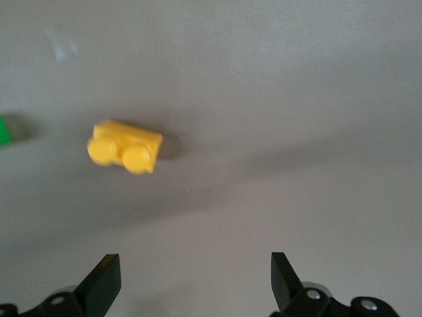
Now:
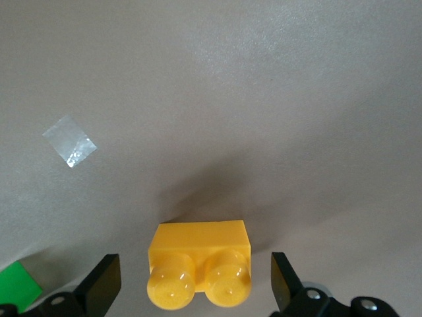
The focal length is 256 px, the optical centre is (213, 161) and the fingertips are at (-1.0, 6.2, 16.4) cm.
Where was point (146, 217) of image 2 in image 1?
[100, 112]
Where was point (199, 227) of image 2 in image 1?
[132, 128]
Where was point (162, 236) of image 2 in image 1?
[106, 123]
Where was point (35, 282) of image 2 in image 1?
[9, 133]
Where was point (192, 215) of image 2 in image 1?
[131, 121]
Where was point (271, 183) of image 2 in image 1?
[189, 118]
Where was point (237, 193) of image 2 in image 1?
[165, 119]
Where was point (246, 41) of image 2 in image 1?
[197, 20]
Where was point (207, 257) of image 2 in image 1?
[130, 142]
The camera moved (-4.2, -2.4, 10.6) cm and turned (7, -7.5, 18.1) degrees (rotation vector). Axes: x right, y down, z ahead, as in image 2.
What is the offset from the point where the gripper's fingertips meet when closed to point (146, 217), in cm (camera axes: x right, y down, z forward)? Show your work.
Match in image 1: (100, 112)
Lens distortion: small
Without the rotation = (100, 112) rotated by (-7, 7.5, -18.1) degrees = (134, 175)
Disparity in y = 175 - 217 = -42 px
Pixels from centre = 175 - 161 = 14 px
Depth = (focal length × move down - pixels from centre × move ahead) / disparity = (256 × (-2.4) - 14 × 10.6) / (-42) = (-614.4 - 148.4) / (-42) = -762.8 / (-42) = 18.2 cm
Right of the camera = (x - centre x) × depth / focal length = (146 - 213) × 18.2 / 256 = -4.8 cm
Down from the camera = (y - centre y) × depth / focal length = (217 - 161) × 18.2 / 256 = 4.0 cm
Offset = (right, down, depth) - fingertips = (-4.8, 4.0, 18.2) - (-1.0, 6.2, 16.4) = (-3.8, -2.2, 1.8) cm
Between the fingers? no
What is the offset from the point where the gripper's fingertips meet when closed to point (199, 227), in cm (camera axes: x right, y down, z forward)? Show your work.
Match in image 1: (132, 128)
Lens distortion: small
Without the rotation = (132, 128) rotated by (-7, 7.5, -18.1) degrees = (166, 180)
Disparity in y = 180 - 227 = -47 px
Pixels from centre = 180 - 161 = 19 px
Depth = (focal length × move down - pixels from centre × move ahead) / disparity = (256 × (-2.4) - 19 × 10.6) / (-47) = (-614.4 - 201.4) / (-47) = -815.8 / (-47) = 17.4 cm
Right of the camera = (x - centre x) × depth / focal length = (199 - 213) × 17.4 / 256 = -1.0 cm
Down from the camera = (y - centre y) × depth / focal length = (227 - 161) × 17.4 / 256 = 4.5 cm
Offset = (right, down, depth) - fingertips = (-1.0, 4.5, 17.4) - (-1.0, 6.2, 16.4) = (0.0, -1.7, 1.0) cm
Between the fingers? maybe
